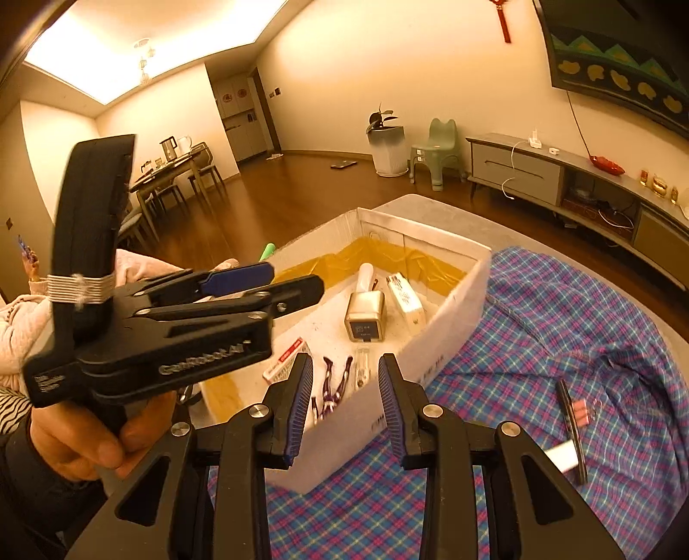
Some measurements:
**Locate a gold cube with one point.**
365,317

**Give a pixel on a white cardboard box, and its distance along the optical axis in millimetres.**
448,340, 246 mm

**Where in the image can you see a white carton?**
405,297

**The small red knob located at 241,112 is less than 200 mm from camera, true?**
I don't see any small red knob in this image.

**Estimate the camera's range to the spot at pixel 423,472. (in millimetres) Tell me briefly.**
Roughly 203 mm from the viewpoint.

**Does the camera see the spot at pixel 449,249 from a shorter distance than the spot at pixel 509,436?**
Nope.

